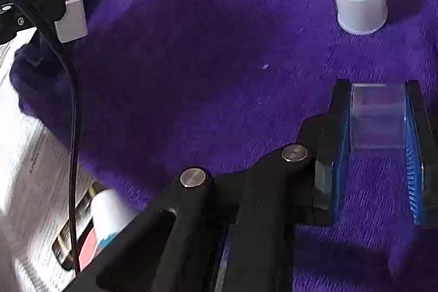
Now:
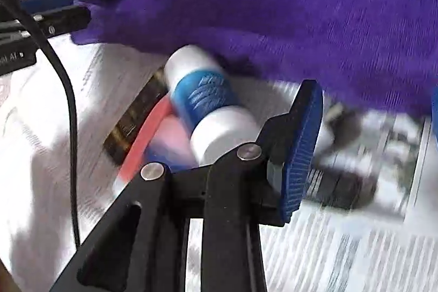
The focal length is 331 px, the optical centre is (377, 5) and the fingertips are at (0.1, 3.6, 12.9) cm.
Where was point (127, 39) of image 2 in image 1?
[61, 134]
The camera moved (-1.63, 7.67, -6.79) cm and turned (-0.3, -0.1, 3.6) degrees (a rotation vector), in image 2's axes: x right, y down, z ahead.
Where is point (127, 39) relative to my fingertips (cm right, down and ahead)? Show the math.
Match in image 1: (61, 134)
Lens distortion: too large to triangulate
Depth ≈ 19.8 cm
Right of the camera ≈ -19.0 cm
Down from the camera ≈ 2.6 cm
Offset = (right, down, depth) - fingertips = (-19.0, 2.6, 19.8) - (0.1, 3.6, 12.9) = (-19.1, -1.0, 6.9) cm
Between the fingers? no
